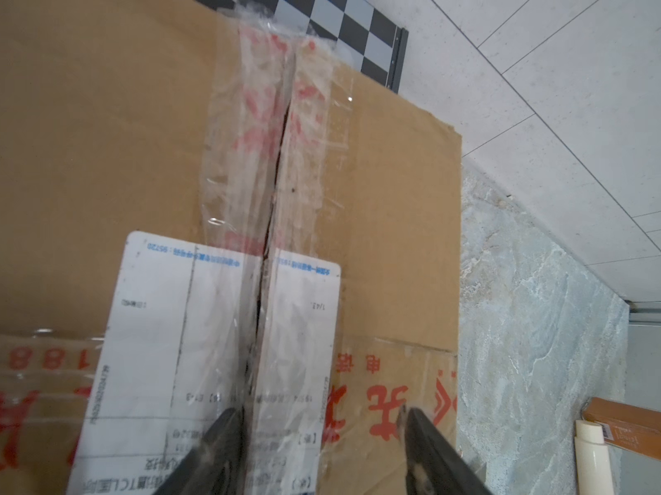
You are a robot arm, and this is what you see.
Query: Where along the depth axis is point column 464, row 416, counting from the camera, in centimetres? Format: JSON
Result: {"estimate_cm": 30.3}
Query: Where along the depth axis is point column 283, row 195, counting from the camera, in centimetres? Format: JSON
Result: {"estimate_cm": 10.6}
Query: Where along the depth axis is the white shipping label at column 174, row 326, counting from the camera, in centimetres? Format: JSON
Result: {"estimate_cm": 8.6}
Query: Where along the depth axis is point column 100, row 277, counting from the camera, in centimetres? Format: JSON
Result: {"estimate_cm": 8.1}
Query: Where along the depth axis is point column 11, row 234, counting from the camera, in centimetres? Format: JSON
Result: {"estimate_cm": 7.5}
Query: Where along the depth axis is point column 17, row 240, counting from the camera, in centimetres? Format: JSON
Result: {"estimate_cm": 7.5}
